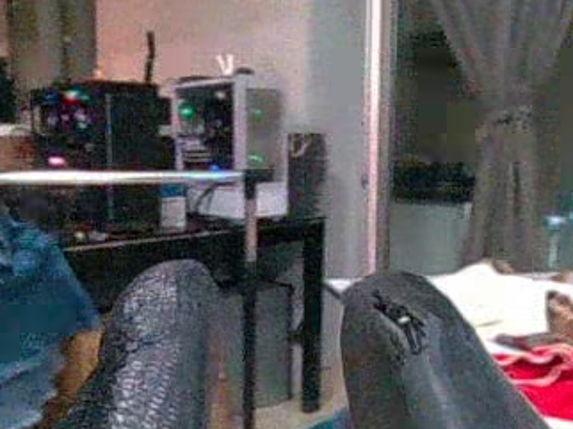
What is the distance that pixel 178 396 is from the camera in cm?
6.8

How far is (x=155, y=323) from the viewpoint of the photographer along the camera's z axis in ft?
0.255

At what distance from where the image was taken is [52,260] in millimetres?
1208

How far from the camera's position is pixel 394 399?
0.248 feet

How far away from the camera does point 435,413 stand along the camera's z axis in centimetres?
6.8

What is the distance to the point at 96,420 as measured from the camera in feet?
0.210
